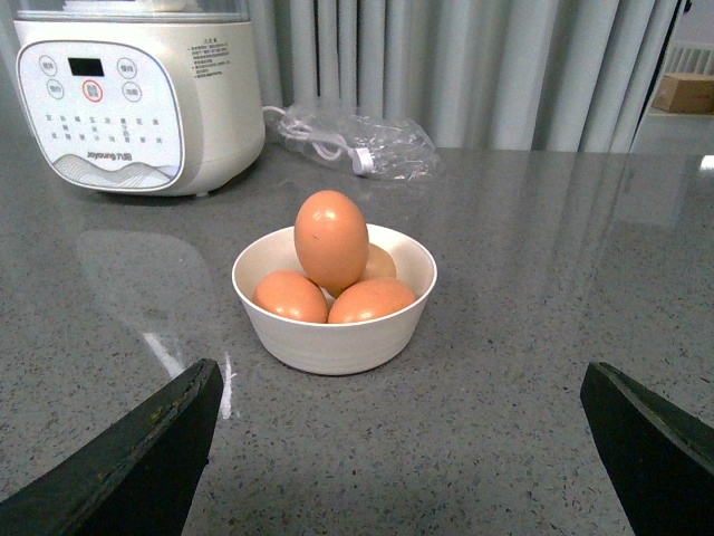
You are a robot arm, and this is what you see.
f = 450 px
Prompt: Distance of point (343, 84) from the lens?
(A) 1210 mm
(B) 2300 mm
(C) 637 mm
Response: C

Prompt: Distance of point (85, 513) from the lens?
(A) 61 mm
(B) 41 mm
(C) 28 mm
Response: A

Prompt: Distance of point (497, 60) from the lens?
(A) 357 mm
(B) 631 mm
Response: B

